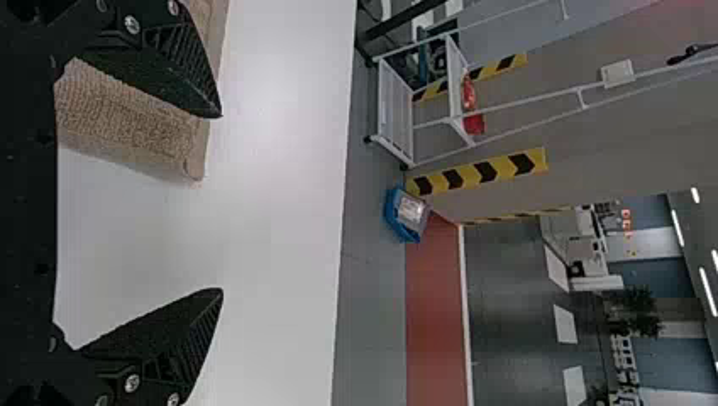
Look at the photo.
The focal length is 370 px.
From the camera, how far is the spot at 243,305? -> 0.26 m
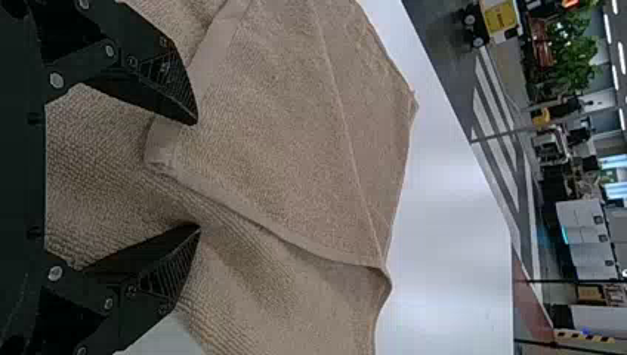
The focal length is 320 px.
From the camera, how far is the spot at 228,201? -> 0.20 m
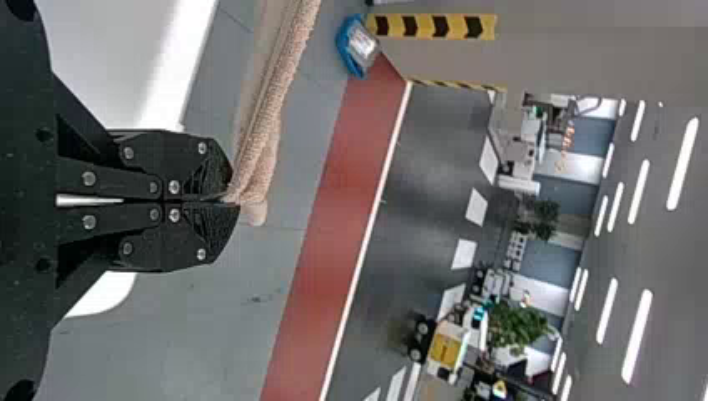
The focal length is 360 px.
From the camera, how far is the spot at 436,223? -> 4.77 m
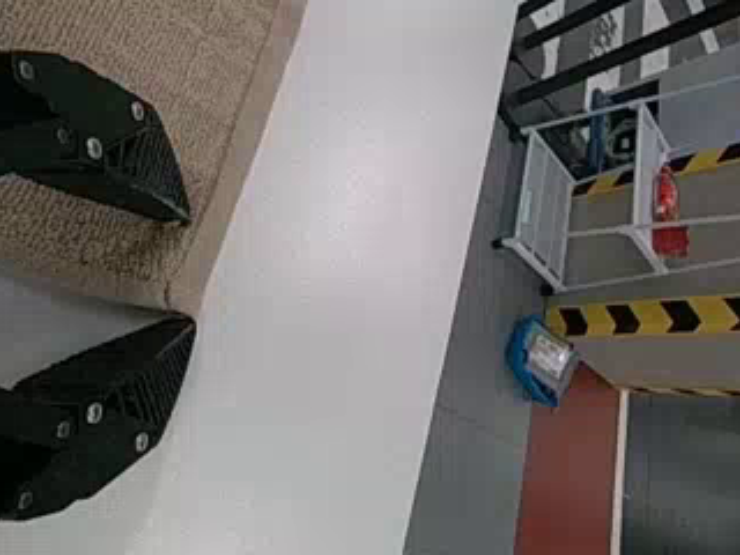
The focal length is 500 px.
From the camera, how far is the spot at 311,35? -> 0.26 m
